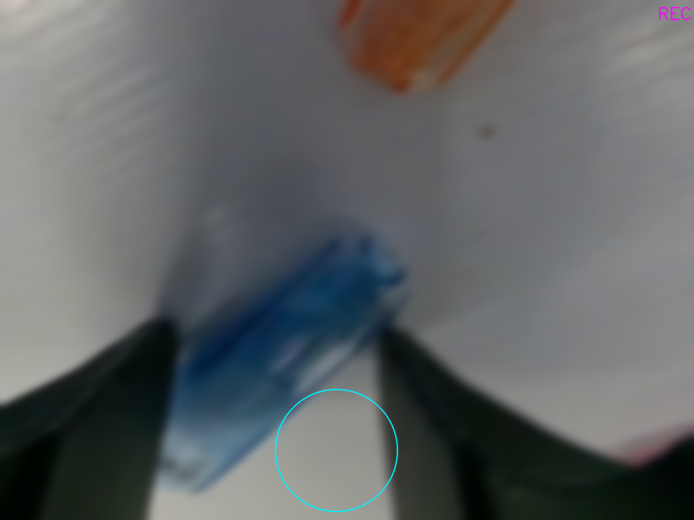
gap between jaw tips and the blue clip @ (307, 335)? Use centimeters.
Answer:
2 cm.
